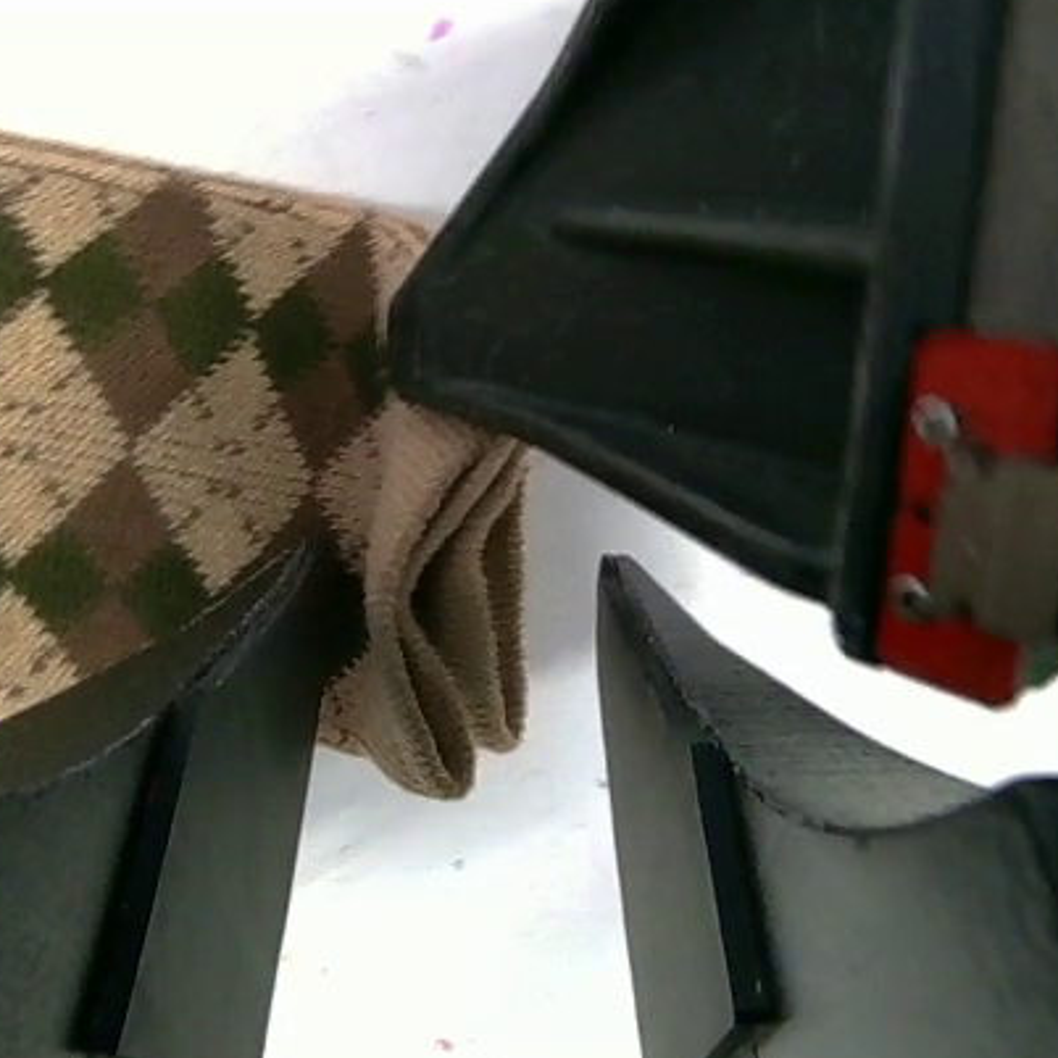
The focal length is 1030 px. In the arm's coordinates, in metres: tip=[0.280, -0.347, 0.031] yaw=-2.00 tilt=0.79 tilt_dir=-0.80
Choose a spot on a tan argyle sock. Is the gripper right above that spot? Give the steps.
Tan argyle sock: pixel (9, 393)
Where the gripper would land: (463, 573)
Gap right in the picture ≈ -0.060 m
Gap up in the picture ≈ 0.026 m
Picture right, in the arm's axes = (cos(yaw), sin(yaw)) = (cos(-2.00), sin(-2.00)) = (-0.416, -0.909)
Picture up, in the arm's axes = (-sin(yaw), cos(yaw)) = (0.909, -0.416)
Move = gap right × picture right + gap up × picture up = -0.060 × (-0.416, -0.909) + 0.026 × (0.909, -0.416) = (0.049, 0.044) m
Target = tip + move = (0.280, -0.347) + (0.049, 0.044) = (0.329, -0.303) m
Length of the move = √(0.049² + 0.044²) = 0.066 m
Lined up (within 0.02 m)? 0.066 ≥ 0.02, so no
